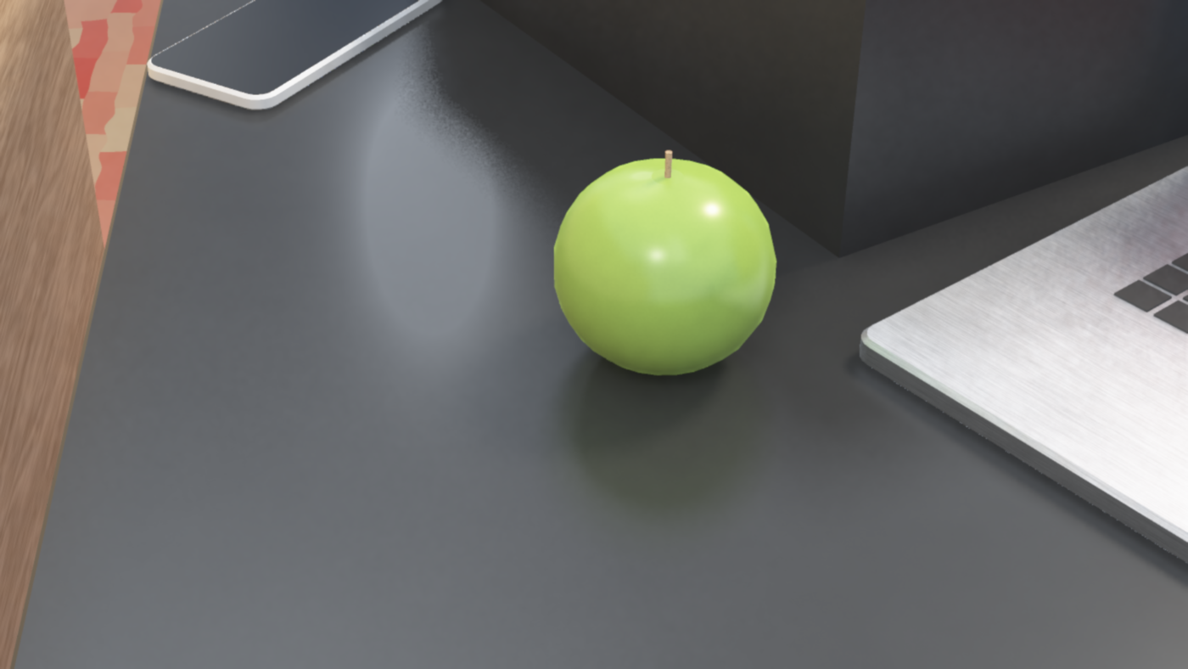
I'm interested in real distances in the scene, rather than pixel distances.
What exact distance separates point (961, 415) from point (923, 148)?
0.469 ft

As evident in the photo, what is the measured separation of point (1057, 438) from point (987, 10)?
194mm

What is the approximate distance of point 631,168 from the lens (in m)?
0.679

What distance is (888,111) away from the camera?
2.438 feet

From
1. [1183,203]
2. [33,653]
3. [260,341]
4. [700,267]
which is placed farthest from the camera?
[1183,203]

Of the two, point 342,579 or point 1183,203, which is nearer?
point 342,579

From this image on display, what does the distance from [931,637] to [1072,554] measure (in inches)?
2.64

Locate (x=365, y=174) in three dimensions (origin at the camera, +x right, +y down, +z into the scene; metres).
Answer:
(-0.103, -0.072, 0.825)

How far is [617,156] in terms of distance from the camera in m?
0.842

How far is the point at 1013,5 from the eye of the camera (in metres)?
0.753

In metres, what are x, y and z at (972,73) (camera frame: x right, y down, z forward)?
(0.157, -0.108, 0.760)

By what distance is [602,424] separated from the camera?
67.4 centimetres

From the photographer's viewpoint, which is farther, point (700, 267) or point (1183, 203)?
point (1183, 203)

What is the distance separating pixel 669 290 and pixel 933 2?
176 mm

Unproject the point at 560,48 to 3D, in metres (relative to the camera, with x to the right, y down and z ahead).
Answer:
(-0.017, -0.144, 0.923)

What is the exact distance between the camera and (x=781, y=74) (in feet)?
2.516

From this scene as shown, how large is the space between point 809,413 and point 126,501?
9.78 inches

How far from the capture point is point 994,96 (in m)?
0.775

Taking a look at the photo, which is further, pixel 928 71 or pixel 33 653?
pixel 928 71

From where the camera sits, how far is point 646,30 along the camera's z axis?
0.848 metres

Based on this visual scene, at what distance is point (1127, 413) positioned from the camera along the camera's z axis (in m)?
0.663

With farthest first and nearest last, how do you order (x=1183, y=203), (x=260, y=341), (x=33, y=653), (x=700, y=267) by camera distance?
(x=1183, y=203)
(x=260, y=341)
(x=700, y=267)
(x=33, y=653)

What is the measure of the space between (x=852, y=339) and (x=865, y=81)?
103 mm
